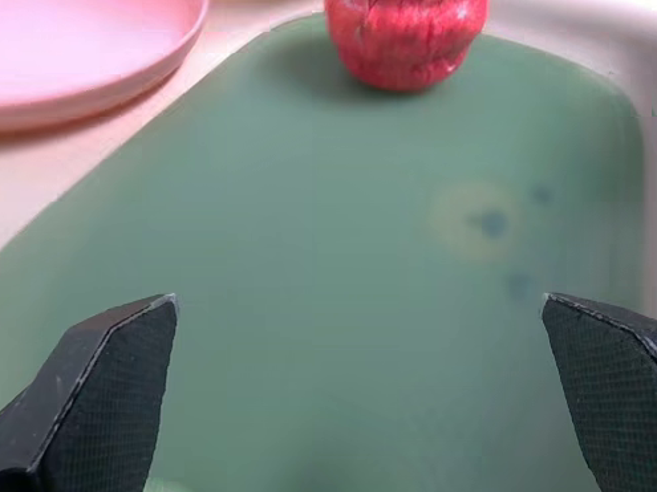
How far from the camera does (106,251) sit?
0.190 m

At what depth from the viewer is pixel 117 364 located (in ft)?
0.240

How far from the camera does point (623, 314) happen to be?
8.2cm

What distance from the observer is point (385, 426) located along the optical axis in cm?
14.7

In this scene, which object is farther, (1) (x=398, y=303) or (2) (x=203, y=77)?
(2) (x=203, y=77)

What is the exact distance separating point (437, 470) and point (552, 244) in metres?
0.103

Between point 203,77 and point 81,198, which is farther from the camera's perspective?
point 203,77

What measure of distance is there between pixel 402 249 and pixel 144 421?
0.130m

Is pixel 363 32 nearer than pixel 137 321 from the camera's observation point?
No

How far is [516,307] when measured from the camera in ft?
0.589

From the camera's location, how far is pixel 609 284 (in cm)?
18.8

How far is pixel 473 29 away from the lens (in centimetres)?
24.6

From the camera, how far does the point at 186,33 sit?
0.298 meters

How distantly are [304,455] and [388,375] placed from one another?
0.116 feet

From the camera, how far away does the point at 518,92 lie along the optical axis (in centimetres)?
27.6

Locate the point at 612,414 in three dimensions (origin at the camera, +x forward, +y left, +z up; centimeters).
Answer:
(7.9, -4.3, -2.6)

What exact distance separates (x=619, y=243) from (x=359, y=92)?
14.0 centimetres

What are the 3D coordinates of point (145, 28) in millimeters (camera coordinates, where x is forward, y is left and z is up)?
(310, 108, 129)

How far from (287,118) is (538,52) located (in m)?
0.159

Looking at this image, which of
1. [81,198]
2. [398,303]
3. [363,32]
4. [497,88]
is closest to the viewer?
[398,303]

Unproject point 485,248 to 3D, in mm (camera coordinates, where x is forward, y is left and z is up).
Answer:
(198, -59, -1)

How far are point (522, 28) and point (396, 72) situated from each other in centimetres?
12.9

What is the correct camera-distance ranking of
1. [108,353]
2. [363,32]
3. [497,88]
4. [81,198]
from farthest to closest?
[497,88]
[363,32]
[81,198]
[108,353]
